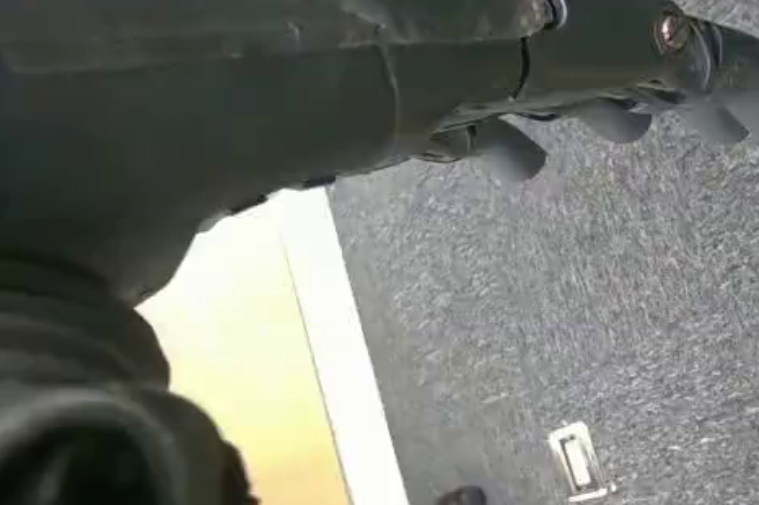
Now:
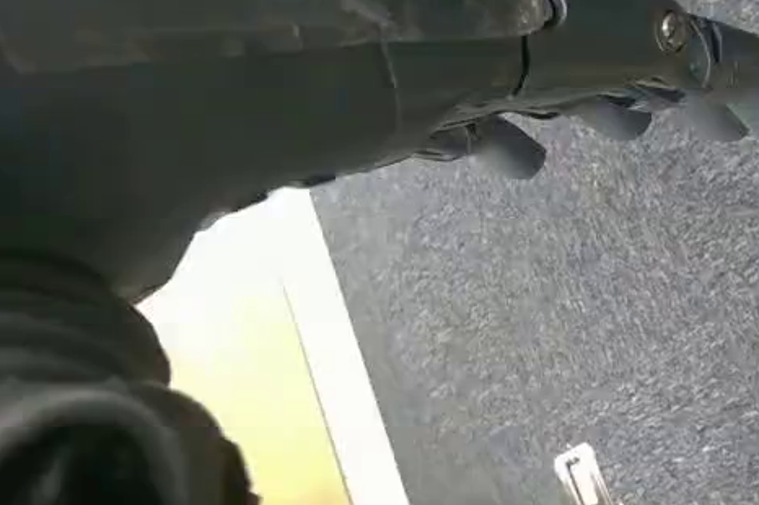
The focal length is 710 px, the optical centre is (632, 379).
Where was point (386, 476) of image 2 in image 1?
[376, 434]
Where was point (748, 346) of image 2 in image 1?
[756, 342]
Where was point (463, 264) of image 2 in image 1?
[468, 230]
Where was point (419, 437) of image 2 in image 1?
[411, 398]
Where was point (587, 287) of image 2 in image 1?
[594, 266]
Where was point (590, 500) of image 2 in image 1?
[582, 479]
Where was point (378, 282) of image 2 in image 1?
[379, 239]
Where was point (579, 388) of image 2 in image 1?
[578, 367]
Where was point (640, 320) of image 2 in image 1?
[647, 304]
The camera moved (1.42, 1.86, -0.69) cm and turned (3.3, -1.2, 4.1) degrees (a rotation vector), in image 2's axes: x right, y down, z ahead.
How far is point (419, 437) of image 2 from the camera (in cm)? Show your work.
Same point in image 1: (411, 398)
Lens distortion: small
Corrected for the turn = (411, 398) rotated by (-3.3, 1.2, -4.1) degrees = (430, 454)
Parallax in y = 454 - 437 = 17 px
Pixels from centre = 454 - 379 = 75 px
Depth = (focal length * move down - pixels from centre * move ahead) / parallax = (710 * 1.86 - 75 * (-0.69)) / 17 = (1320.6 - (-51.75)) / 17 = 1372.35 / 17 = 80.7 cm
